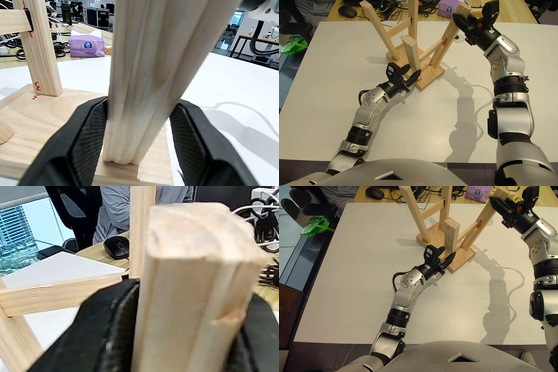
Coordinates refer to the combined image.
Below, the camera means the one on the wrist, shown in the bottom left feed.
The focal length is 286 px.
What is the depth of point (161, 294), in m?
0.06
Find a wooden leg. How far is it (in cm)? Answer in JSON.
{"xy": [190, 274], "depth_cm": 6.1}
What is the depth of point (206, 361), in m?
0.07
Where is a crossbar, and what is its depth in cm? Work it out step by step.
Location: (59, 294)
Opposite edges: (58, 283), (62, 308)
Size in the image = √((62 − 58)² + (308 − 283)²) = 25 px
True size ≈ 1.8 cm
Distance = focal length × true size / size in the image = 286 × 1.8 / 25 = 20.6 cm
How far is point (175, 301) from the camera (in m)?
0.06
